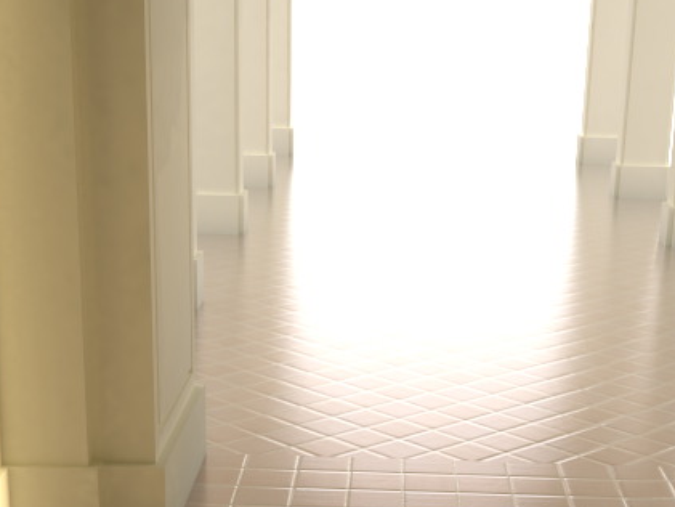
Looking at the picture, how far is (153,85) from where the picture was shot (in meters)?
6.49

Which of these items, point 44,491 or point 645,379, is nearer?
point 44,491

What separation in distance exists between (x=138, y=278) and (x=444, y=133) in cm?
2113

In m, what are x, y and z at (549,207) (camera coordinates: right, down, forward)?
(2.69, -0.56, 18.09)

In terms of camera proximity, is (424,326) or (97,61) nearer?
(97,61)

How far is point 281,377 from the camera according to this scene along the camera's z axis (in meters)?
9.77

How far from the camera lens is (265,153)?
19291 millimetres

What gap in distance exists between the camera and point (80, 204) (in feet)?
21.0

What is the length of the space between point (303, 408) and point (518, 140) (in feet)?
58.9

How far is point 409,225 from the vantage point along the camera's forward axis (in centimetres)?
1646

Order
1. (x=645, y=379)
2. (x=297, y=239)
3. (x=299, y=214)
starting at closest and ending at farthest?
(x=645, y=379), (x=297, y=239), (x=299, y=214)

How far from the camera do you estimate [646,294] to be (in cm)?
1288

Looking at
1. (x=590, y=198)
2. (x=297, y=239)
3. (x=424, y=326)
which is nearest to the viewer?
(x=424, y=326)

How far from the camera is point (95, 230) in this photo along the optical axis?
21.1ft

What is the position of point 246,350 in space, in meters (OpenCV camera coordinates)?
(-0.68, 0.73, 10.51)

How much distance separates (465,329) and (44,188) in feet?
18.4

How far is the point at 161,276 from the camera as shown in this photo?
22.1ft

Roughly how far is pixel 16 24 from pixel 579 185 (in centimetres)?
1493

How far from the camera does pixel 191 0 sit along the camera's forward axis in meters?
11.7

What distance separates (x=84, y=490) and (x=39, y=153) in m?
1.55

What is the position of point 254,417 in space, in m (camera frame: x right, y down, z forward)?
(-0.53, 1.03, 8.82)

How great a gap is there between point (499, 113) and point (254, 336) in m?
22.1

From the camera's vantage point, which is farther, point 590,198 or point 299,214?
point 590,198
